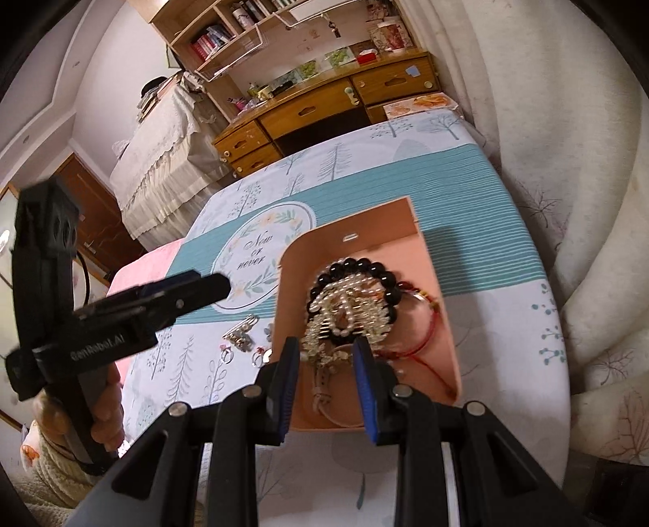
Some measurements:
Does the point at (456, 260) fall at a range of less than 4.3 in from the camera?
No.

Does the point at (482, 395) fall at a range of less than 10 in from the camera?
Yes.

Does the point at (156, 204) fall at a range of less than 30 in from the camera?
No.

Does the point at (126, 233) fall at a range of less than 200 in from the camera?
Yes.

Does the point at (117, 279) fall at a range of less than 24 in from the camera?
No.

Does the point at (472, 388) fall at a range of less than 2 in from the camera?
No.

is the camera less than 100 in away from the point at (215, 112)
Yes.

